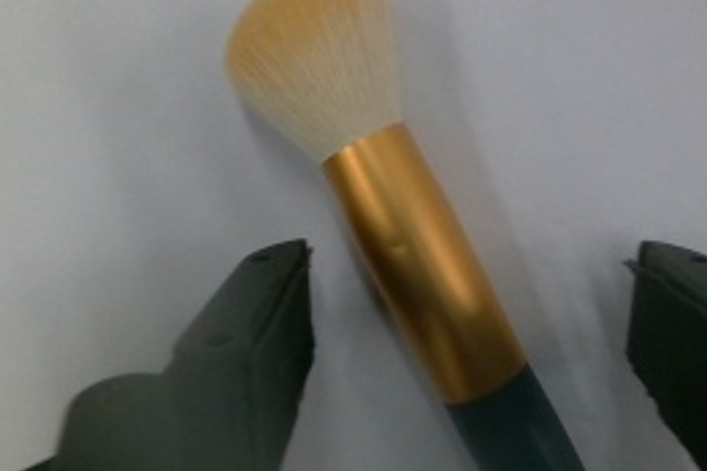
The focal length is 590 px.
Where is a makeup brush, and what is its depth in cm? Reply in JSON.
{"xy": [310, 55], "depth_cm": 8.9}
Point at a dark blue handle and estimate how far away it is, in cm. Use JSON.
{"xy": [513, 434], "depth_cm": 10.1}
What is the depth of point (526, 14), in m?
0.111
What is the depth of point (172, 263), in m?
0.119
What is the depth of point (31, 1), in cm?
11.7
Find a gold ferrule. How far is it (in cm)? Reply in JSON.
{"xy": [421, 261], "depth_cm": 9.8}
